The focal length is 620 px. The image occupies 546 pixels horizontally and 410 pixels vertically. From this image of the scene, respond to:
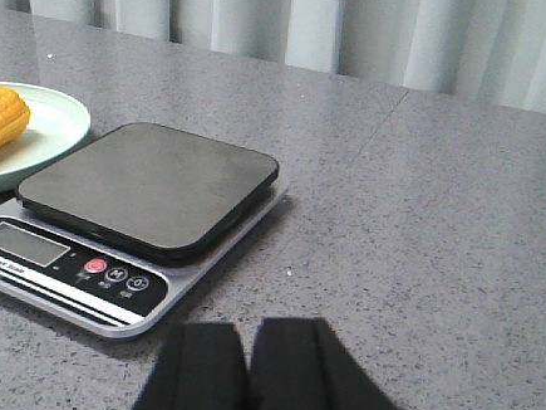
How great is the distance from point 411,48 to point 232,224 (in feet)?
1.350

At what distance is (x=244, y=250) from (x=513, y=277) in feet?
0.574

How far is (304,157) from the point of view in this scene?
53.8cm

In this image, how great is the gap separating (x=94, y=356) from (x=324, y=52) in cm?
52.1

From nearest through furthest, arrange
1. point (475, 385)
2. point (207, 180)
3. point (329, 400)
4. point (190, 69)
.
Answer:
1. point (329, 400)
2. point (475, 385)
3. point (207, 180)
4. point (190, 69)

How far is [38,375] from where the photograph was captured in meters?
0.306

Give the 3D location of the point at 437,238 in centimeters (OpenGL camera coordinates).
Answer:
(11.5, -2.3, -44.4)

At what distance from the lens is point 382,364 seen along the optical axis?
1.094ft

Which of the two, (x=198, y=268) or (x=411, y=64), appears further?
(x=411, y=64)

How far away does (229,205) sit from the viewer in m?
0.389

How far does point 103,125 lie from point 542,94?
46.1cm

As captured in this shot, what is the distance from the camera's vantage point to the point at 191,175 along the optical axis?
419 millimetres

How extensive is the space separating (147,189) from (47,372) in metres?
0.136

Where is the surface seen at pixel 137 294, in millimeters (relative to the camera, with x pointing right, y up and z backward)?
(-73, -48, -330)

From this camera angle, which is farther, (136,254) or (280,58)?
(280,58)

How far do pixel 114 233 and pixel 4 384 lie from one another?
10.0 cm

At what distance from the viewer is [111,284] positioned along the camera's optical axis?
1.098ft

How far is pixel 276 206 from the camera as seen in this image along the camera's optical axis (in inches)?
18.23

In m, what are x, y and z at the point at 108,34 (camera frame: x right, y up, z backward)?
(-0.219, 0.226, -0.810)

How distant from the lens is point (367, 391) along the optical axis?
9.0 centimetres

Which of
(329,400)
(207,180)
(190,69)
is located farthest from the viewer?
(190,69)

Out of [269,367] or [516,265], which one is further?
[516,265]

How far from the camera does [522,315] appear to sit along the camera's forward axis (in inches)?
14.94
